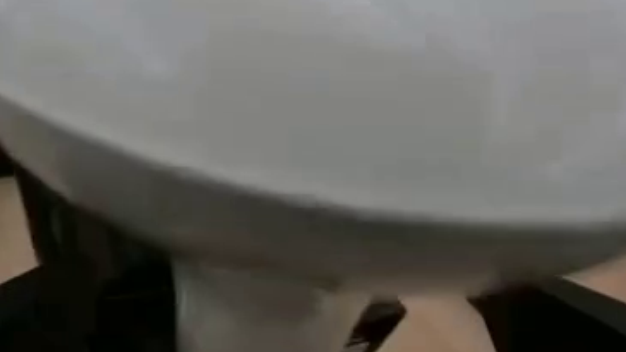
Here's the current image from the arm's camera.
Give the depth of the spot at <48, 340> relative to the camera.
About 8cm
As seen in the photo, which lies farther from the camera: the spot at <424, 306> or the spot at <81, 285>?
The spot at <424, 306>
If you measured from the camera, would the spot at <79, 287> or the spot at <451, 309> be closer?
The spot at <79, 287>
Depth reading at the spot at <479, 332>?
About 47cm
